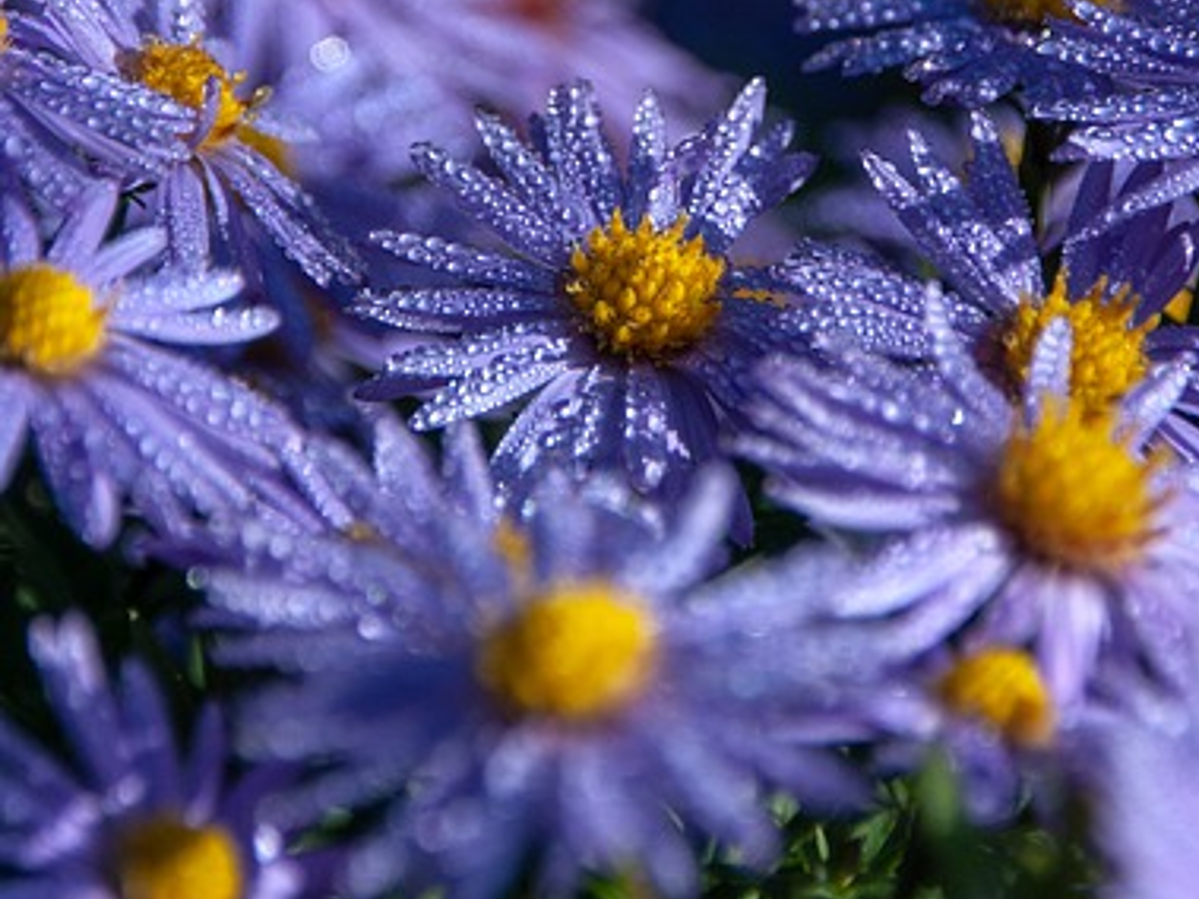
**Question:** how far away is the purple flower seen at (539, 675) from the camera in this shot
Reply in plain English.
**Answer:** About 236 millimetres.

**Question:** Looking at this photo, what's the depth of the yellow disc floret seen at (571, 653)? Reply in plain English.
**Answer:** Looks like 236 millimetres.

